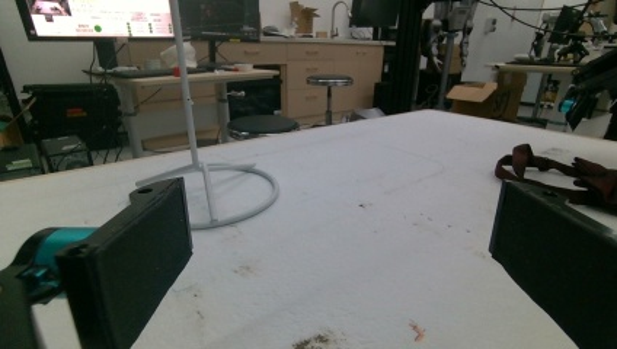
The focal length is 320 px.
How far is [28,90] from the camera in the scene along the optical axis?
2.025 m

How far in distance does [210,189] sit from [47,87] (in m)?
2.426

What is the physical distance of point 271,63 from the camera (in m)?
2.720

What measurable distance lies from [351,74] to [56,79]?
8.236 ft

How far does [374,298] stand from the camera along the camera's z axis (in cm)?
18.4

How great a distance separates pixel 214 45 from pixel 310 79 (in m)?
0.629

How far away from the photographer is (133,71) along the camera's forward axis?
138.3cm

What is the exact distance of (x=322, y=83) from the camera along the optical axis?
2.025 meters

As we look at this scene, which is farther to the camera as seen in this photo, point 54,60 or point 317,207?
point 54,60

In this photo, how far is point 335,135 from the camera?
50.7 centimetres

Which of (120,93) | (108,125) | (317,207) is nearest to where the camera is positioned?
(317,207)

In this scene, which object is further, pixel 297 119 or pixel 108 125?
pixel 297 119

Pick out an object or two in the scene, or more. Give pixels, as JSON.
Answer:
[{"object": "bow tie", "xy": [575, 170]}]

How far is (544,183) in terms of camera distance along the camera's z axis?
34.1cm

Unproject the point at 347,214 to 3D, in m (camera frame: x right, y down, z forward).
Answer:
(0.033, 0.035, 0.275)

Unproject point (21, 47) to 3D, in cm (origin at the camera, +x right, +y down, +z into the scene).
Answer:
(-195.5, -86.7, 213.6)

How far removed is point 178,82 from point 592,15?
210.2cm

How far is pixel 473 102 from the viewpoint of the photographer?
2150 mm
